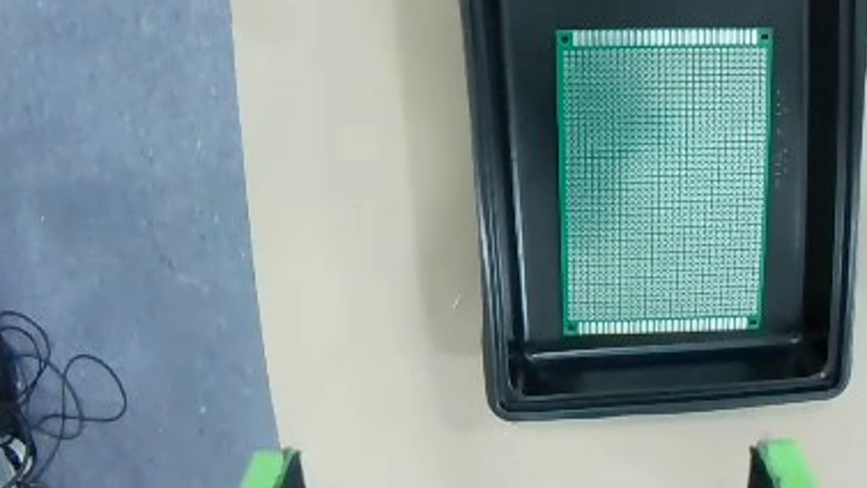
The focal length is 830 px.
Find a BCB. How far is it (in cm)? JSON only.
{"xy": [665, 180], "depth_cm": 30.9}
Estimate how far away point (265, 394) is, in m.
1.334
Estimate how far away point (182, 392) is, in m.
1.345
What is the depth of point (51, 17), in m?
1.145
